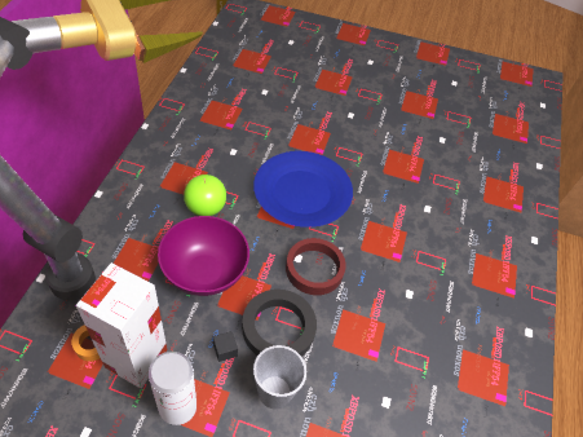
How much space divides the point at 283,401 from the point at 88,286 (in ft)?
1.14

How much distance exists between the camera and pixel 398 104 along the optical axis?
1.16 metres

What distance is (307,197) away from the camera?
0.98 m

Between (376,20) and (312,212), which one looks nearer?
(312,212)

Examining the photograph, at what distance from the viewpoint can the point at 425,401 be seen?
2.560 feet

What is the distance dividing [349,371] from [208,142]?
0.51m

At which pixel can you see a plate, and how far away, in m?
(303, 189), 0.990 m

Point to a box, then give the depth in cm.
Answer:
(124, 323), 59.3 cm

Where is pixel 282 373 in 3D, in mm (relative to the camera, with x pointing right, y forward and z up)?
(-13, 760, -219)

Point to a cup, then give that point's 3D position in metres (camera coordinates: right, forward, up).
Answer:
[278,375], at (-0.019, 0.768, -0.225)

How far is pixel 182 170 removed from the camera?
39.12 inches

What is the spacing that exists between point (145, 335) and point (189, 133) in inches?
19.54

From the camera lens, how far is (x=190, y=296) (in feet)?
2.75

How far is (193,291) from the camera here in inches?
30.80

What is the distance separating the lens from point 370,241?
3.086 ft

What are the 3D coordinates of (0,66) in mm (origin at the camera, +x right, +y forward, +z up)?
(-332, 595, 174)

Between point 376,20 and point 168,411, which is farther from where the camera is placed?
point 376,20

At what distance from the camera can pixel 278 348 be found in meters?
0.71

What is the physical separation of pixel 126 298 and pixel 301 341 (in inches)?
11.24

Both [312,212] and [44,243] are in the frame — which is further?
[312,212]
